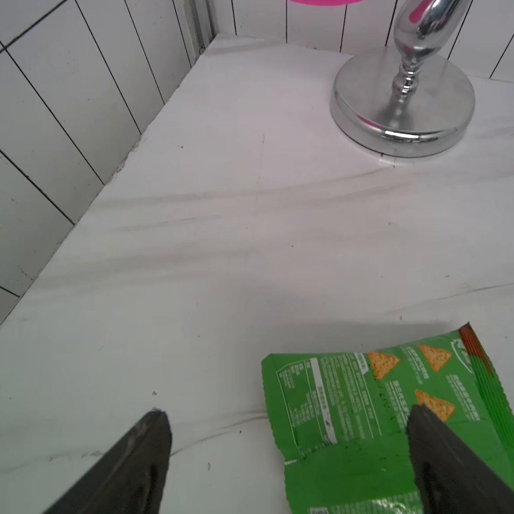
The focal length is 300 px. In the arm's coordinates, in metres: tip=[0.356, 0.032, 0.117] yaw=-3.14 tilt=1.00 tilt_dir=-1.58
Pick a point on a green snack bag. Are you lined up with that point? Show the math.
Green snack bag: pixel (340, 401)
Going straight down, the gripper lands at: (271, 426)
Error right in the picture ≈ 0.035 m
Error up in the picture ≈ 0.011 m
Picture right, in the arm's axes = (cos(yaw), sin(yaw)) = (cos(-3.14), sin(-3.14)) = (-1.000, -0.002)
Picture up, in the arm's axes = (-sin(yaw), cos(yaw)) = (0.002, -1.000)
Move = error right × picture right + error up × picture up = 0.035 × (-1.000, -0.002) + 0.011 × (0.002, -1.000) = (-0.035, -0.011) m
Goal = tip + move = (0.356, 0.032) + (-0.035, -0.011) = (0.321, 0.021) m
Distance to move = √((-0.035)² + (-0.011)²) = 0.037 m
Lined up (within 0.02 m)? 0.037 ≥ 0.02, so no
